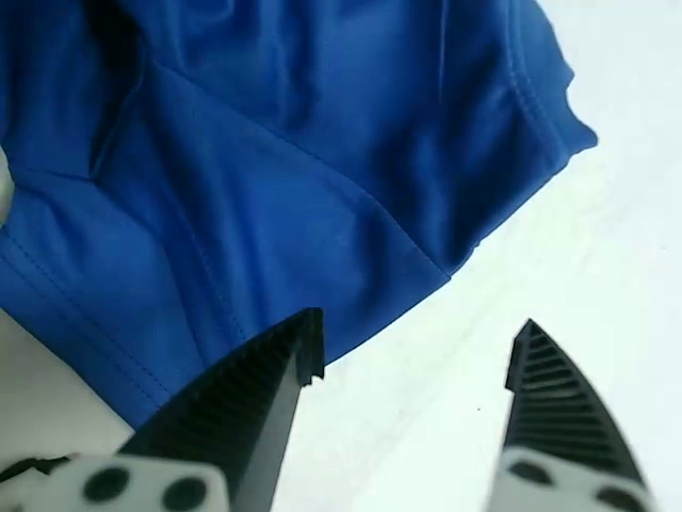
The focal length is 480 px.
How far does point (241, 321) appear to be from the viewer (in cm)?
18.4

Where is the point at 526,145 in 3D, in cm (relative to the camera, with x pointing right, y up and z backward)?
(7.0, 4.4, -19.2)

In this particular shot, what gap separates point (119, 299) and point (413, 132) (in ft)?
0.414

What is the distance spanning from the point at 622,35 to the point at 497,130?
0.074 metres

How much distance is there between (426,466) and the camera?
214mm

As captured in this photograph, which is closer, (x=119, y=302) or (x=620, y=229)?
(x=119, y=302)

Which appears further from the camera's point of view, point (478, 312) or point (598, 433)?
point (478, 312)

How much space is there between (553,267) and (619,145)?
0.061 metres

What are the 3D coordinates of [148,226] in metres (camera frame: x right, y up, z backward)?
(-0.072, 0.011, -0.173)

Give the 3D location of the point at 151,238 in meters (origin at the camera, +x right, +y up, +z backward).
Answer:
(-0.071, 0.006, -0.173)

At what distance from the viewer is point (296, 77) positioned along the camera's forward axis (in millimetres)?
176

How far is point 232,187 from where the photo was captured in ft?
0.578

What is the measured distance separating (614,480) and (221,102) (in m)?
0.159

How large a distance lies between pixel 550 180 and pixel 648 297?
0.079 meters

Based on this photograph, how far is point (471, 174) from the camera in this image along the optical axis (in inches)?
7.63

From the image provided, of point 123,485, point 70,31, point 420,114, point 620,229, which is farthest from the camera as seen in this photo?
point 620,229

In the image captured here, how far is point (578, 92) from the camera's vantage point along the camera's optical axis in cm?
20.4

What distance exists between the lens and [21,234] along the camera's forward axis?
0.534ft

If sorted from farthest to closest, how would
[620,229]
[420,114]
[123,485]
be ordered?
[620,229] > [420,114] > [123,485]

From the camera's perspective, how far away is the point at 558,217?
0.211 m

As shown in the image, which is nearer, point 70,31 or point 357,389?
point 70,31

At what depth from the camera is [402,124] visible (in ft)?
0.616

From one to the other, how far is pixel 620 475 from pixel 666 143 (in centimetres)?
19.5
